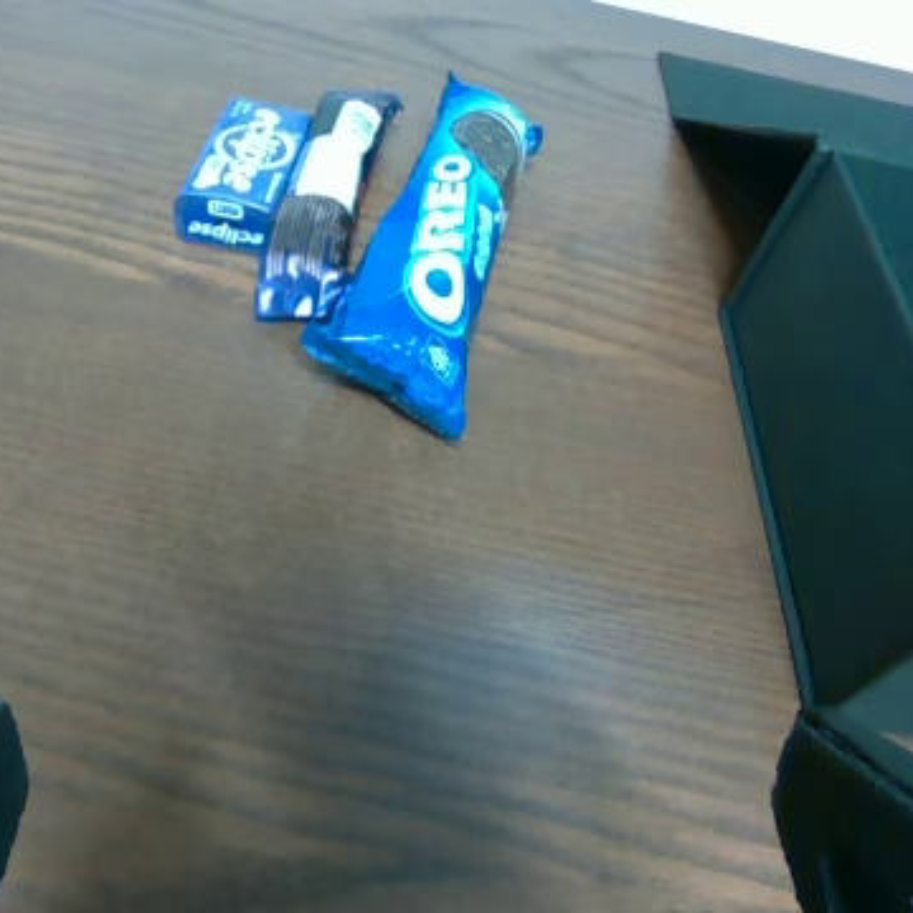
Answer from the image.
**Say whether the arm needs to shift left or right to align with the blue Eclipse gum pack at pixel <232, 191>.**
left

**In gripper-forward terms, how far away is the blue Eclipse gum pack at pixel <232, 191> from the tips? Measure in mm.**
251 mm

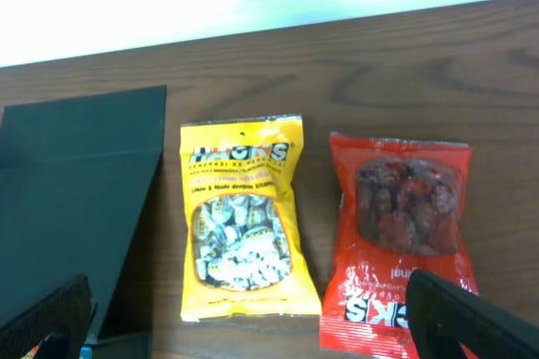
**Say whether the arm needs to shift left or right to align with the red candy packet at pixel <402, 178>.**
right

**In gripper-forward terms, how far away is the red candy packet at pixel <402, 178> from the tips? Measure in mm.**
158 mm

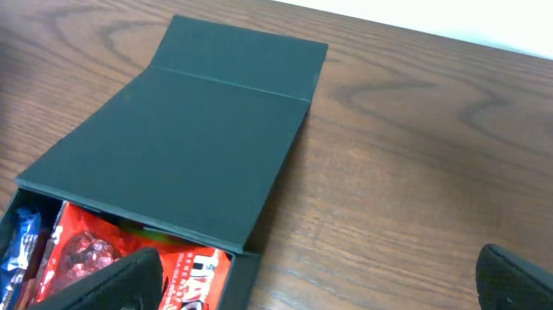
**Say whether the arm needs to shift left or right to align with the red candy packet at pixel <92, 242>.**
left

**In gripper-forward terms, how far away is the red candy packet at pixel <92, 242> from the tips? Measure in mm.**
133 mm

